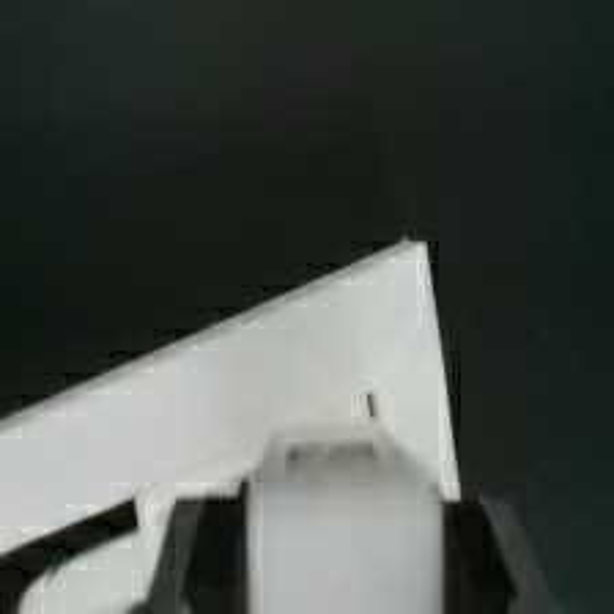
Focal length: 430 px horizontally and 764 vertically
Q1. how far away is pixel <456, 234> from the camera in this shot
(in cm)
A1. It's 15.1 cm away.

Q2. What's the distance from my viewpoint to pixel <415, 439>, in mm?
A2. It's 127 mm away.

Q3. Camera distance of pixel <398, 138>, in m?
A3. I'd say 0.150 m.

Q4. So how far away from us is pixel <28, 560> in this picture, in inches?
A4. About 6.0 in.

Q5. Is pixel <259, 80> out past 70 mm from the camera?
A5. yes

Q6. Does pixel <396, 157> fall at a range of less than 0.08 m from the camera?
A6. no

